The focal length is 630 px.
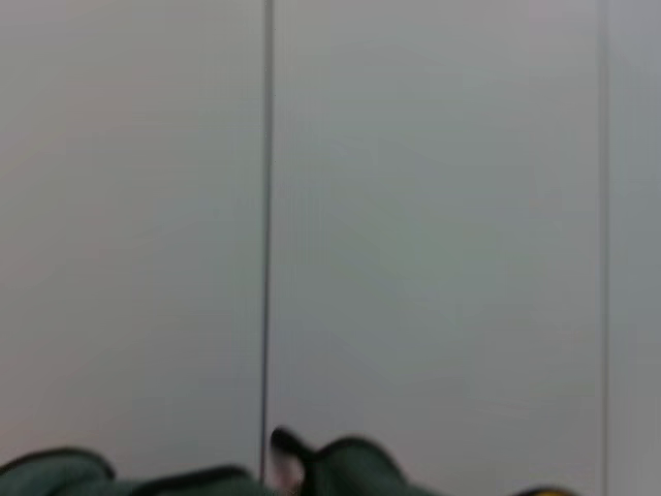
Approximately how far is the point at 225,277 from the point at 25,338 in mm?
122

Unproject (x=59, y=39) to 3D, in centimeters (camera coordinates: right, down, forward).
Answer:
(-15.8, -12.6, 38.1)

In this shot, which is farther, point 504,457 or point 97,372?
point 504,457

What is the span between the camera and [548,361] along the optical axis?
1.893ft

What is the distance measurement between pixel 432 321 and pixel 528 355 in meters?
0.119

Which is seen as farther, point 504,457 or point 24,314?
point 504,457

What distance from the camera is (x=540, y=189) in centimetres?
55.6

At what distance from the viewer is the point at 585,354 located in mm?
595

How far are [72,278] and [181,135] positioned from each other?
0.113 m

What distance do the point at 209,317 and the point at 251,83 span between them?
162 millimetres

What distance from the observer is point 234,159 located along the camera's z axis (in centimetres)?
42.4

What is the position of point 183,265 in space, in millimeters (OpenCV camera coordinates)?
(-89, 10, 401)

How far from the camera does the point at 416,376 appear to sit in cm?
50.1

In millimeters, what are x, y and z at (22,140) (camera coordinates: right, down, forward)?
(-175, -64, 369)

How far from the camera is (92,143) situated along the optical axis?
385 millimetres

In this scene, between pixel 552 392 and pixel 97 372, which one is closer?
pixel 97 372

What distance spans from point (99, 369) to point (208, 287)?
8.1cm

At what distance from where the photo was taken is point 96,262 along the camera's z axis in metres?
0.376

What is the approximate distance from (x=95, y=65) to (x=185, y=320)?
0.547ft

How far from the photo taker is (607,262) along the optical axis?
0.597 metres

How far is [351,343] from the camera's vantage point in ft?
1.524
